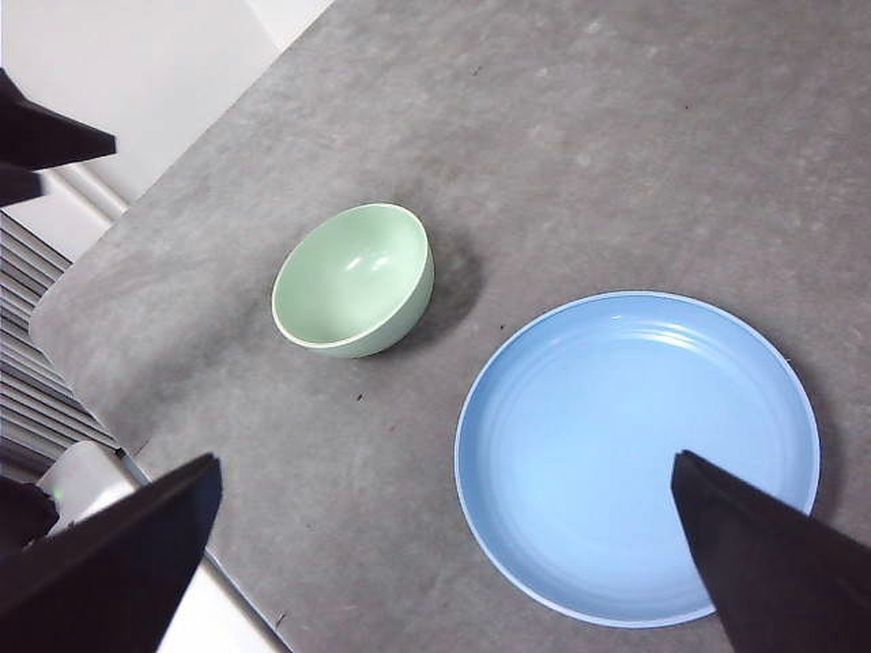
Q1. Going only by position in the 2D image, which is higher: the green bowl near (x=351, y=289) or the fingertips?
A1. In the 2D image, the green bowl near (x=351, y=289) appears higher than the fingertips.

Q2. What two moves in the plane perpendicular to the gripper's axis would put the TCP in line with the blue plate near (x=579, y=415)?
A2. The gripper should go 83 millimetres right and 120 millimetres down.

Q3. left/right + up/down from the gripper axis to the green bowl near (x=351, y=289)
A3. The sideways and vertical offset from the gripper's axis to the green bowl near (x=351, y=289) is 83 millimetres left and 93 millimetres down.

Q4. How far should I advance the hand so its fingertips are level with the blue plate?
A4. About 234 millimetres.

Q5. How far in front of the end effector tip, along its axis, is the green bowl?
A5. 409 millimetres.

